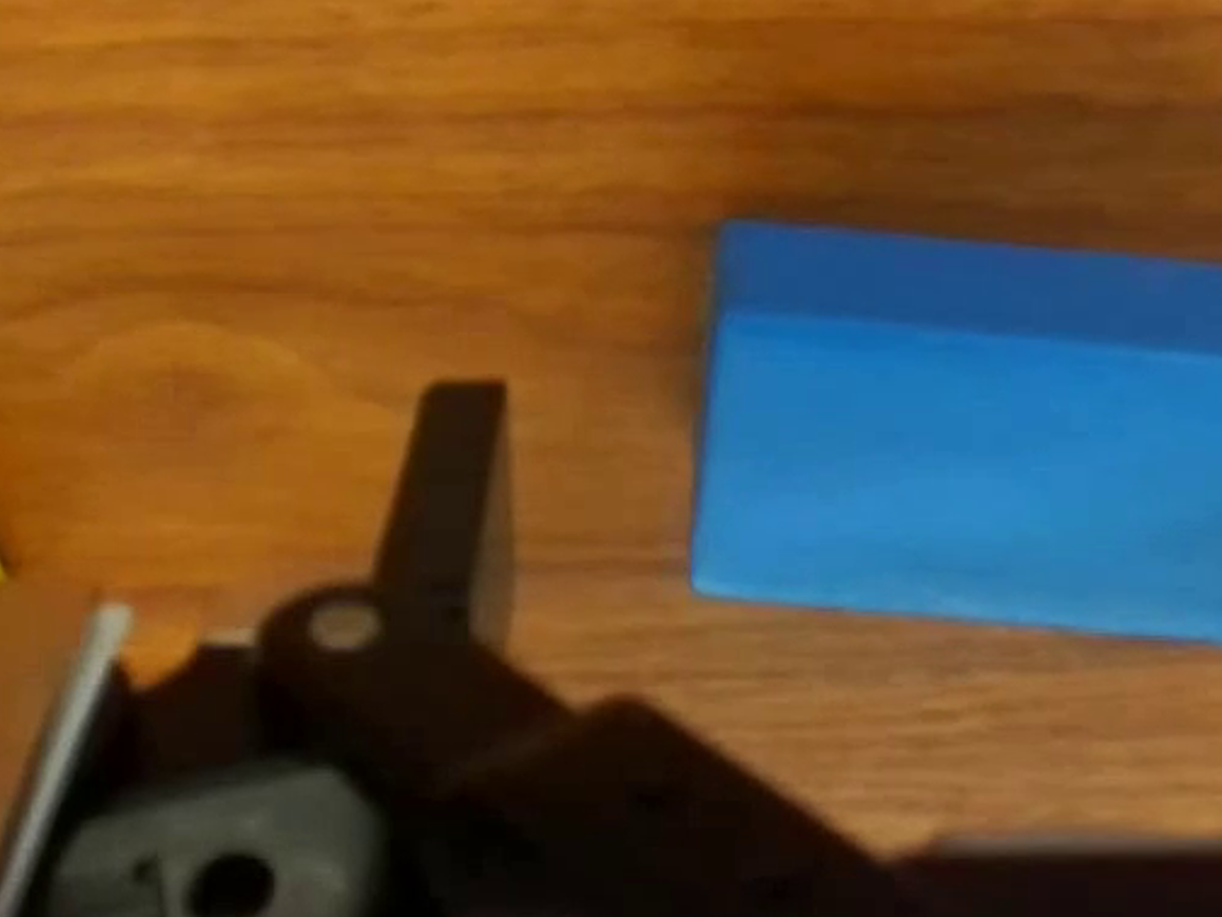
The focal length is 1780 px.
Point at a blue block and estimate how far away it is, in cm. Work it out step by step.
Location: (1029, 435)
Edges: (1019, 622), (1053, 250)
Size in the image = √((1053 − 1019)² + (622 − 250)²) = 374 px
Real size ≈ 3.7 cm
Depth = focal length × real size ÷ size in the image = 1780 × 3.7 ÷ 374 = 17.6 cm
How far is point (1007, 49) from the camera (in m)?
0.183
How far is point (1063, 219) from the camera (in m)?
0.188
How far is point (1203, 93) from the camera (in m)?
0.184
